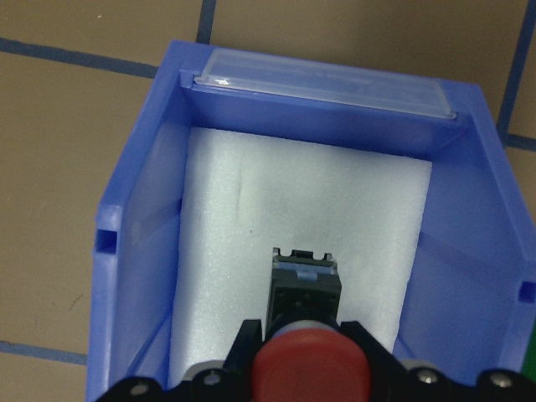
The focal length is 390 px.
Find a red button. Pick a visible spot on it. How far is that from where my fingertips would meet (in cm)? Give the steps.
Where the fingertips would meet: pixel (300, 341), depth ~ 16.0 cm
Red button: pixel (311, 364), depth ~ 11.6 cm
Ahead = object depth - fingertip depth = 11.6 - 16.0 = -4.4 cm
Right of the fingertips ~ 0.0 cm
Down from the fingertips ~ -0.9 cm
Distance = sqrt(ahead**2 + right**2 + down**2) = sqrt((-4.4)**2 + 0.0**2 + (-0.9)**2) = 4.5 cm
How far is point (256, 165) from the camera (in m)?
0.28
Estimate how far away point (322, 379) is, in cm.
11.4
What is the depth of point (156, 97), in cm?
22.2
